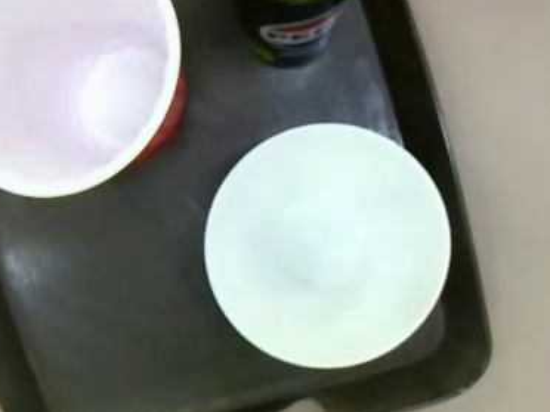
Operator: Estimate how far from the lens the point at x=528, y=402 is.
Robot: Around 32.5 cm
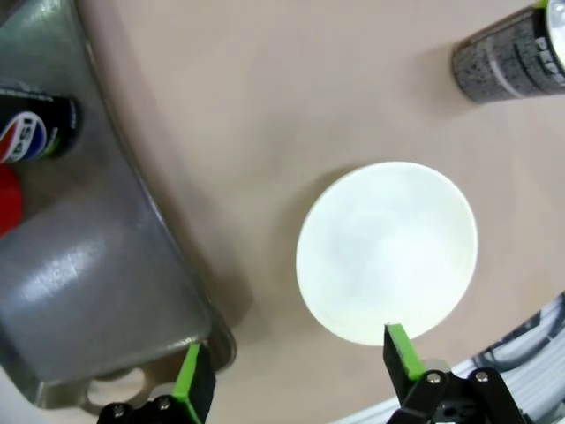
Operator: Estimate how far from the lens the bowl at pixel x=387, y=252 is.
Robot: Around 22.1 cm
